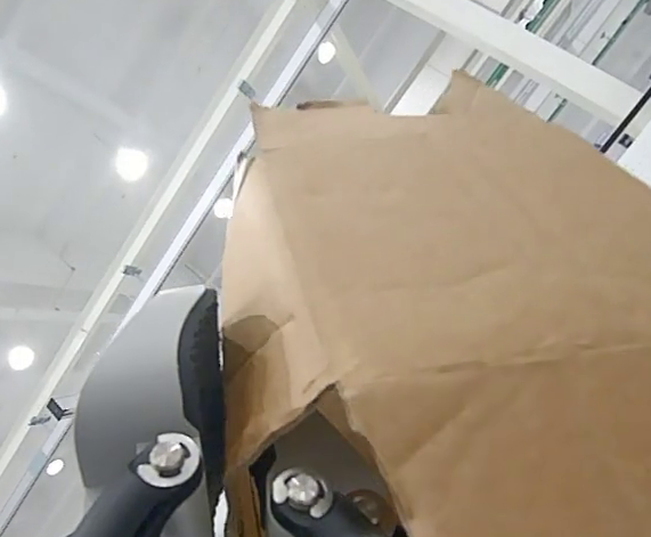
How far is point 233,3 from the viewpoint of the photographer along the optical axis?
4929mm

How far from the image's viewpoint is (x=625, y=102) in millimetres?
2906

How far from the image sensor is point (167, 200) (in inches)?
187.63

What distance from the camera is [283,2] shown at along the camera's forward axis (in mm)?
4481

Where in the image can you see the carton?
[544,371]

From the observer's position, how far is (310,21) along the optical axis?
4.785m

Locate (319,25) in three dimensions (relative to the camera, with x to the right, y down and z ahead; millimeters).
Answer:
(-54, -1823, 4400)

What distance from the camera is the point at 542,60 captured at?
10.084ft

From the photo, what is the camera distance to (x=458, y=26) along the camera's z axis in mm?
3234

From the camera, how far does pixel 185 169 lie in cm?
471.8
